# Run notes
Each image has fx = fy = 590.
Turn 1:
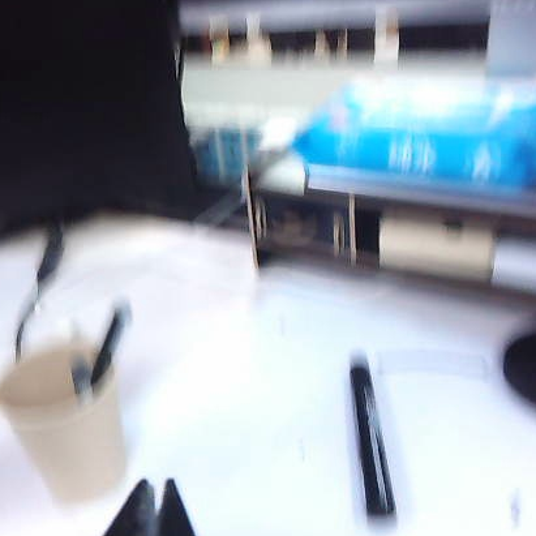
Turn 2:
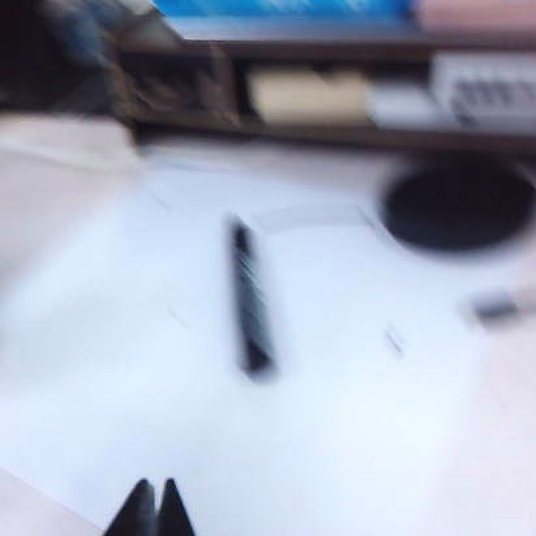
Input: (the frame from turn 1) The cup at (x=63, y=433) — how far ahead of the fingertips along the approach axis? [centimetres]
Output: 16.8 centimeters
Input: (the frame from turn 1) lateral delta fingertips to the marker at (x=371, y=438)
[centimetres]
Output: 10.4 centimeters right
